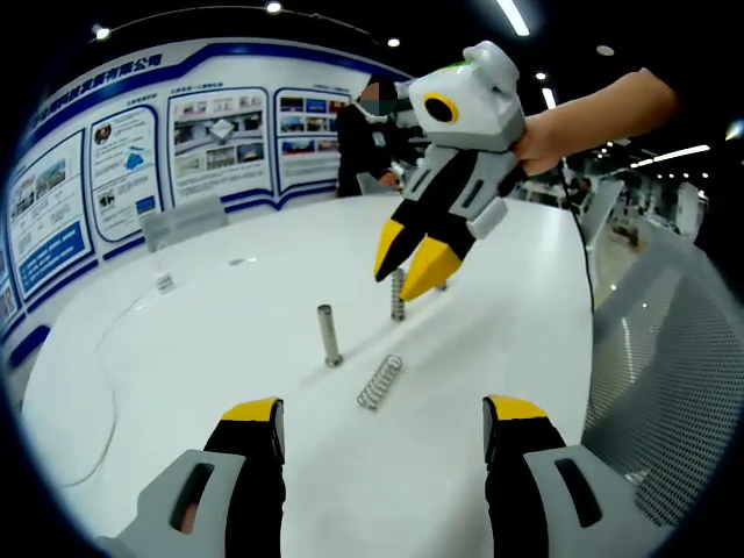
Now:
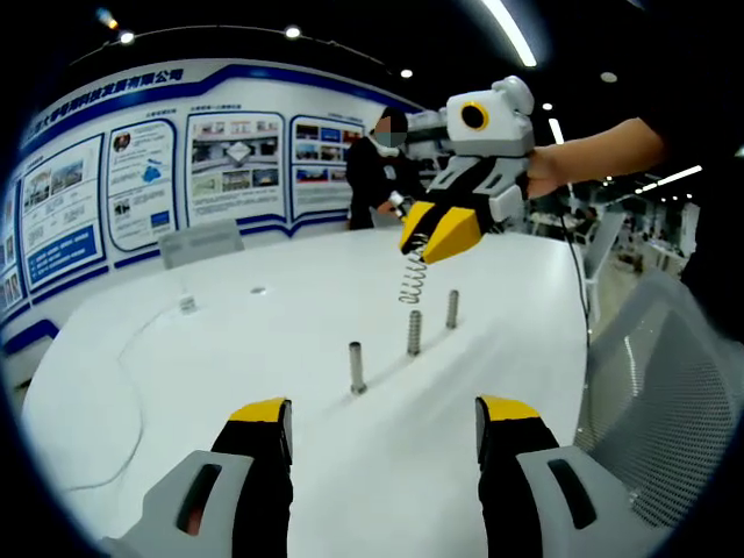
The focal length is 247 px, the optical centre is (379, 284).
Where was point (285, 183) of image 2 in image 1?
[271, 156]
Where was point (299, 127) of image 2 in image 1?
[283, 100]
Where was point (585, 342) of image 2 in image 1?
[589, 307]
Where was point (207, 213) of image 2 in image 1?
[192, 193]
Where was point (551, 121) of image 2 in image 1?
[545, 91]
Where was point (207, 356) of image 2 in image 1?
[183, 334]
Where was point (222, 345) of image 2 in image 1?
[199, 322]
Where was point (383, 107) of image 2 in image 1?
[368, 76]
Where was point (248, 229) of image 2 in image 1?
[234, 206]
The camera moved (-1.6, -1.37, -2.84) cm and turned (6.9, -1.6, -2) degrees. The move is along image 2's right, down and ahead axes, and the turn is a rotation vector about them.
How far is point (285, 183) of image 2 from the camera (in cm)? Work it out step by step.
Match in image 1: (271, 156)
Lens distortion: too large to triangulate
Estimated depth ≈ 210.3 cm
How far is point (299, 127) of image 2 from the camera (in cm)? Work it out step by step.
Match in image 1: (283, 100)
Lens distortion: too large to triangulate
Estimated depth ≈ 199.8 cm
